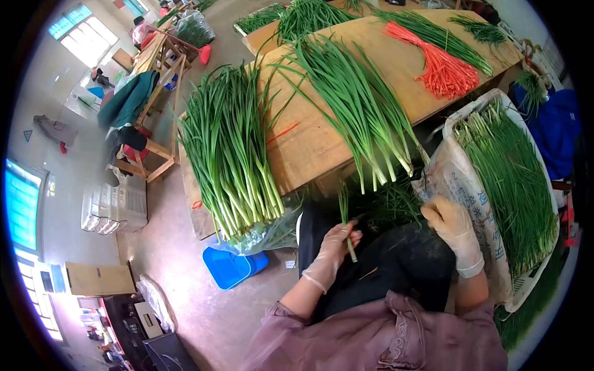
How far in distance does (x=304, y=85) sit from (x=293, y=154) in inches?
7.60

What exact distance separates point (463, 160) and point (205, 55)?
7.486 ft

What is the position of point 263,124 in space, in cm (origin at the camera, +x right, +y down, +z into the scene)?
(-7.6, -13.8, 41.4)

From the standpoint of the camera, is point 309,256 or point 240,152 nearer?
point 240,152

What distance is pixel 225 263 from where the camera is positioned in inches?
36.02

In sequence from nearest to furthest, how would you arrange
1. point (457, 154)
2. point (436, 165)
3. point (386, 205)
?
1. point (457, 154)
2. point (436, 165)
3. point (386, 205)

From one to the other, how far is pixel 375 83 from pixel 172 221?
1472mm

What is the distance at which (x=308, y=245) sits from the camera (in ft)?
1.720

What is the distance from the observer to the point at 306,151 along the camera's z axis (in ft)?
1.291

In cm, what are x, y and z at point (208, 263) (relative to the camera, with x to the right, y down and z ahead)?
(-43.3, 38.5, 81.1)

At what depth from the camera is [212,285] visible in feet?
3.264

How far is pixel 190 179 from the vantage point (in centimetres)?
46.2

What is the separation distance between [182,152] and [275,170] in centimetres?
32.3

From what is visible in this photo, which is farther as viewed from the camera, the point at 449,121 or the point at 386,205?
the point at 386,205

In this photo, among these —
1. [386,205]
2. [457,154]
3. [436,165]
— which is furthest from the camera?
[386,205]

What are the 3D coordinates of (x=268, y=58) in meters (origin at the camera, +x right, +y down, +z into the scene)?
(-0.091, -0.397, 0.498)

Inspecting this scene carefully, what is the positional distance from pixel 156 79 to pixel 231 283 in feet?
4.323

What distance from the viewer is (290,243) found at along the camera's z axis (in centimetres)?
73.2

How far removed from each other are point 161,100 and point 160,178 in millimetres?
1010

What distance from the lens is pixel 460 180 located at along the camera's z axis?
1.176 ft

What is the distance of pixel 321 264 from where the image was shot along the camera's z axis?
0.381 m

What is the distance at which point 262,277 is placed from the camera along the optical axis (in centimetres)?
91.7

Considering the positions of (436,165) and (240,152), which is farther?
(436,165)
